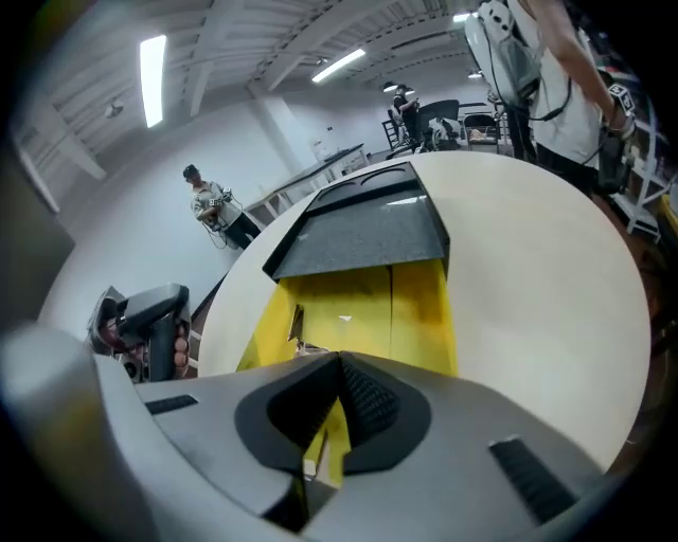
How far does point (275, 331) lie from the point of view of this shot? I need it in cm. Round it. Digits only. 19
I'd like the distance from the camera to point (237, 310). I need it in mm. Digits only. 300
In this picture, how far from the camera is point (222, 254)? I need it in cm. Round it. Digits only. 246
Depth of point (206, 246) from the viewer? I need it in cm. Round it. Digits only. 220
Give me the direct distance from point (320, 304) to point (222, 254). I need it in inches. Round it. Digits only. 119
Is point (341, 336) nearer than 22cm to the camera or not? yep
